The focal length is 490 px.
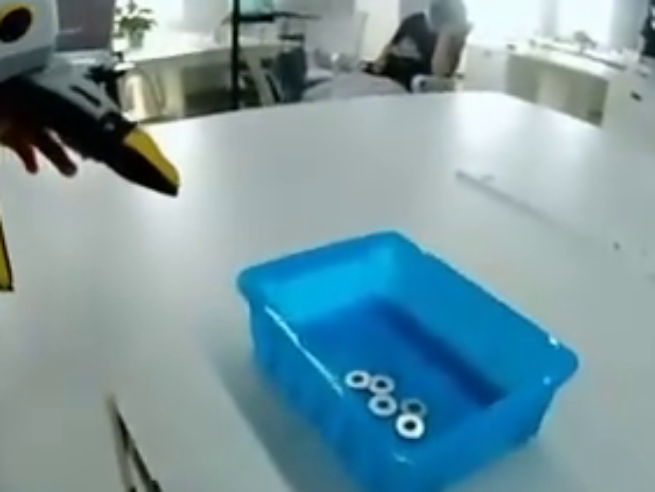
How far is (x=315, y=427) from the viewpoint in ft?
0.817

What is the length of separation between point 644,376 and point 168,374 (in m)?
0.321

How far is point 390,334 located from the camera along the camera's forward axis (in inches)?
12.64

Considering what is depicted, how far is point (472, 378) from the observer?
0.922 feet

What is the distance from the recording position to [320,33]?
340.4 cm

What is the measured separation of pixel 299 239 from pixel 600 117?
283.0 centimetres

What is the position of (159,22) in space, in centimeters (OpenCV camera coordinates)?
(-120.8, -166.6, 320.8)

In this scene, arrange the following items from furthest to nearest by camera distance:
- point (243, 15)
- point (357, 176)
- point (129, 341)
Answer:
point (243, 15) > point (357, 176) > point (129, 341)

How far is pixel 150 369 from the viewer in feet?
0.949

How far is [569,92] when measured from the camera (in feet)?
8.900

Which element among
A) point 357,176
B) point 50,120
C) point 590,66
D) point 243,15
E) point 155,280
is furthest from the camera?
point 590,66

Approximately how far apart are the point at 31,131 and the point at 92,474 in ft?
0.709

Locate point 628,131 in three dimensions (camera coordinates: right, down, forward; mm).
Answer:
(1575, -652, 2222)

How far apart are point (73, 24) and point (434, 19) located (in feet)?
6.648

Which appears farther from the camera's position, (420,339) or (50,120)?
(420,339)

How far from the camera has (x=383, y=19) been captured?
150.92 inches

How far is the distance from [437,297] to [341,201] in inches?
9.28

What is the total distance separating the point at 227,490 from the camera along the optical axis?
8.41 inches

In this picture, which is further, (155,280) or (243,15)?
(243,15)

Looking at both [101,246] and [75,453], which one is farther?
[101,246]

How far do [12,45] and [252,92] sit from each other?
242.1cm

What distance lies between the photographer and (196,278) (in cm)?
38.7

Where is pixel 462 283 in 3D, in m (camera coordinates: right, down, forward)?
(0.082, 0.022, 0.291)
